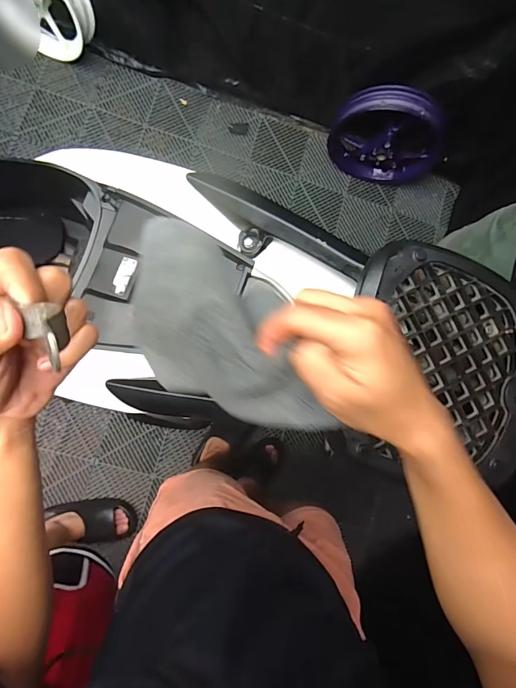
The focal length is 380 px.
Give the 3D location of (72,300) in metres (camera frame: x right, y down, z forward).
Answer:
(-0.115, -0.027, 0.233)

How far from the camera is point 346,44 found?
1092 millimetres

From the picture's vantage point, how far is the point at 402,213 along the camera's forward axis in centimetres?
155.0

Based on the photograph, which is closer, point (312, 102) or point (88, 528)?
point (88, 528)

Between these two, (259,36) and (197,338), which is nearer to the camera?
(197,338)

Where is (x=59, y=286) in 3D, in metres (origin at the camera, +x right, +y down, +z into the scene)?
(-0.116, -0.034, 0.219)

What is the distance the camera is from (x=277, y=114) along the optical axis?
149.8cm

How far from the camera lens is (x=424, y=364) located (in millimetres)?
491

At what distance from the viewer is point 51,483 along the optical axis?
129.1cm

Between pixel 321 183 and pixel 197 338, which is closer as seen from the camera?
pixel 197 338

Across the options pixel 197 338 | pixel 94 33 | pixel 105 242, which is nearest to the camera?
pixel 197 338

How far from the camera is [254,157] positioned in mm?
1466

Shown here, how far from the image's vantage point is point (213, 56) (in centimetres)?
132.9

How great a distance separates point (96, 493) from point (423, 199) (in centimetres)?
168.1

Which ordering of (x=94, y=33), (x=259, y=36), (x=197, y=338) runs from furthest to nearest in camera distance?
(x=94, y=33) > (x=259, y=36) > (x=197, y=338)

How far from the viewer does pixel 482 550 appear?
277mm

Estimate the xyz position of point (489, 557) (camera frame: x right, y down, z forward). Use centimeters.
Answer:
(16.5, 15.2, 27.8)

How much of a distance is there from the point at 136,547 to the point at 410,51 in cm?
140.1

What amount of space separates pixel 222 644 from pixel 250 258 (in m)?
0.47

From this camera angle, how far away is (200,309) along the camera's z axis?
254 mm

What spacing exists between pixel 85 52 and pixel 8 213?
94.2 centimetres

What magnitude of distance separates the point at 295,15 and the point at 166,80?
62.9 cm

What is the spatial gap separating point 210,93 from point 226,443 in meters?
1.33
